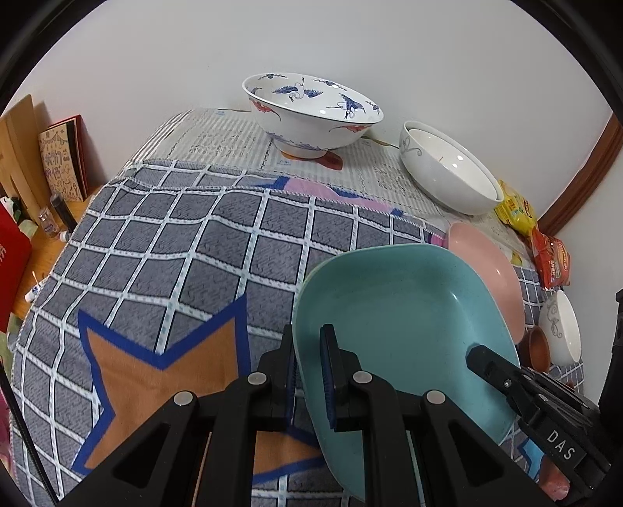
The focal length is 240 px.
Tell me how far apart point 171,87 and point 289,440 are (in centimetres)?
50.8

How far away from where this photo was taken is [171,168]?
0.715 ft

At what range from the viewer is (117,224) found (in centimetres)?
16.7

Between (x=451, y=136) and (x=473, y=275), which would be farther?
(x=451, y=136)

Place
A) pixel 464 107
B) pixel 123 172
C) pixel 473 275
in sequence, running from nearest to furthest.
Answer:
pixel 473 275
pixel 123 172
pixel 464 107

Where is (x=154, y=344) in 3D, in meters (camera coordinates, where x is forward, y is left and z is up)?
(0.116, 0.091, -0.043)

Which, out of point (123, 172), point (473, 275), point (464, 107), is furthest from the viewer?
point (464, 107)

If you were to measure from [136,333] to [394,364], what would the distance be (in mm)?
159

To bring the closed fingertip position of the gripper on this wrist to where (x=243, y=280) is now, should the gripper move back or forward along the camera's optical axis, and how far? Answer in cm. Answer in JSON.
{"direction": "forward", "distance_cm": 3.8}

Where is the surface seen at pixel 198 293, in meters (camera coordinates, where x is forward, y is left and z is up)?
(0.145, 0.071, -0.014)

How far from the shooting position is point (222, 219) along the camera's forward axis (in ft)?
0.595

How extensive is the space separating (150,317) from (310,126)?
0.217m

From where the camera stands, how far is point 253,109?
22.5 centimetres

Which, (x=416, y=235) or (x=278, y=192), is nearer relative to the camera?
(x=278, y=192)

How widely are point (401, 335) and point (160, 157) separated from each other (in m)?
0.311

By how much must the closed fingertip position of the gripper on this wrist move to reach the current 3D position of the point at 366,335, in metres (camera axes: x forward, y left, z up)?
(0.010, -0.036, -0.004)

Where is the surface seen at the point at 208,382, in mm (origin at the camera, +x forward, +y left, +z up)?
(121, 58, -64)

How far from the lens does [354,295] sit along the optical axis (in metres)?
0.149

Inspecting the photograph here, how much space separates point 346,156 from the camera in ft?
1.031

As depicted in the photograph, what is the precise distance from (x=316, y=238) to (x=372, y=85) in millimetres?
309

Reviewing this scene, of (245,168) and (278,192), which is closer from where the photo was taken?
(278,192)

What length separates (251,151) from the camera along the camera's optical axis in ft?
0.881

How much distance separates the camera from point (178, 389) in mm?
111

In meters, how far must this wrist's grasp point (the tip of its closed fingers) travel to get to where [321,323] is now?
0.010

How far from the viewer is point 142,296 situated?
13.0 centimetres

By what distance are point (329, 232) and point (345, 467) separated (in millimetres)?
175

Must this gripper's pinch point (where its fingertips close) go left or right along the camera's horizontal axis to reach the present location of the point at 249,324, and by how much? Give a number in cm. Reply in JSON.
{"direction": "left", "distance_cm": 3.9}
